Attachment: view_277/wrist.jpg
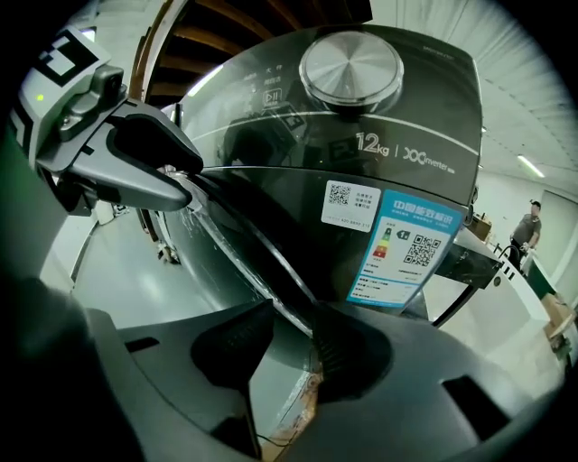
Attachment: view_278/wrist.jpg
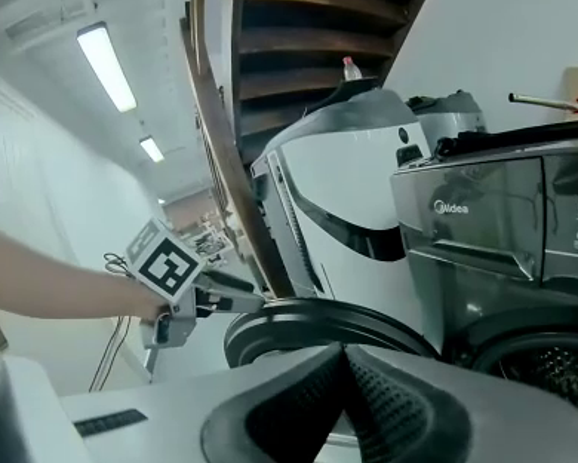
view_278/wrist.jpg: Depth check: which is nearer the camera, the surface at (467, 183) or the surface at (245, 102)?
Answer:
the surface at (467, 183)
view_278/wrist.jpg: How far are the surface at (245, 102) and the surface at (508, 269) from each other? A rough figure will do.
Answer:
1.54 m
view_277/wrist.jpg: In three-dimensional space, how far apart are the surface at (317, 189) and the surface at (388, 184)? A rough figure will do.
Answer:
0.05 m
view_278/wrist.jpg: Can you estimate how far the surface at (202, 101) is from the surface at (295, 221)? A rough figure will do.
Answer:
1.22 m
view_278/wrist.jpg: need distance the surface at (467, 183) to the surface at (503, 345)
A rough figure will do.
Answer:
0.24 m
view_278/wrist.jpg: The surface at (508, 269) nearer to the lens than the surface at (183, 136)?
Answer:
yes
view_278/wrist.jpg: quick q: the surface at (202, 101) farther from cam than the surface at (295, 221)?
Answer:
yes
